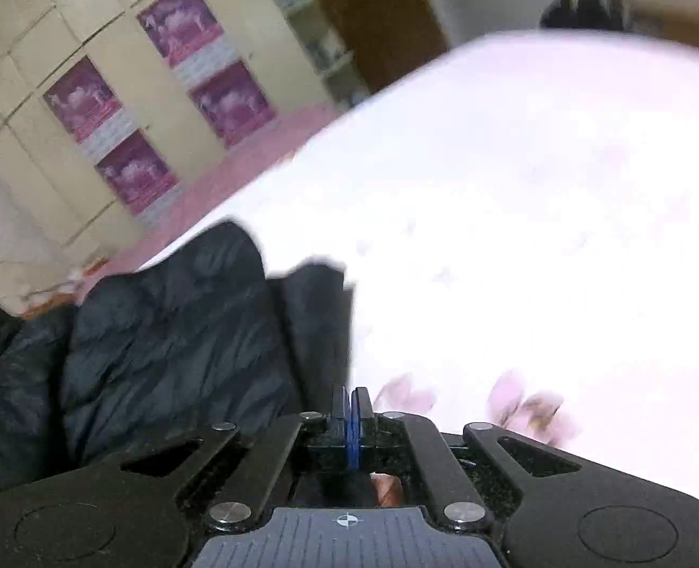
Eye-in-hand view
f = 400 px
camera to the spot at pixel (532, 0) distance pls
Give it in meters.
1.77 metres from the camera.

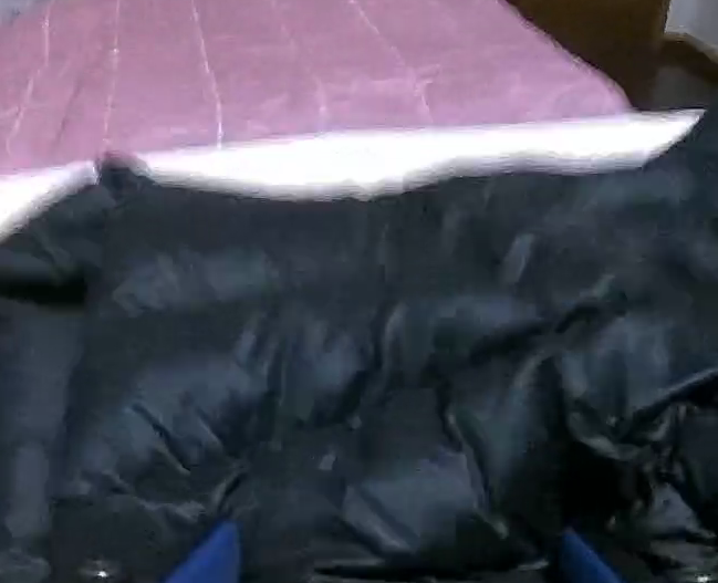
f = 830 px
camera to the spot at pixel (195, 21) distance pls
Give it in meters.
1.40 metres from the camera.

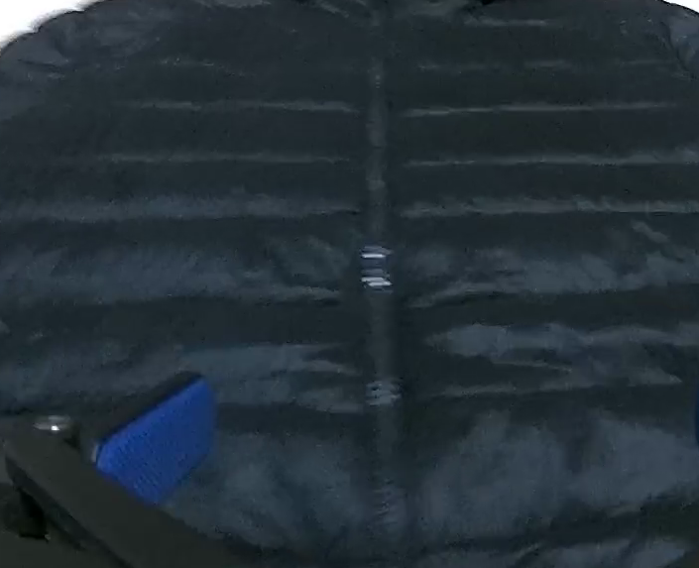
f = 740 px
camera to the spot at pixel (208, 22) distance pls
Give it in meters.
0.47 metres from the camera.

